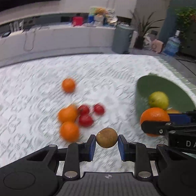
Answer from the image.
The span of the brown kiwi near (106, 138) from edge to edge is 3 centimeters.
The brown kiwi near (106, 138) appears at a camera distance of 14 centimeters.
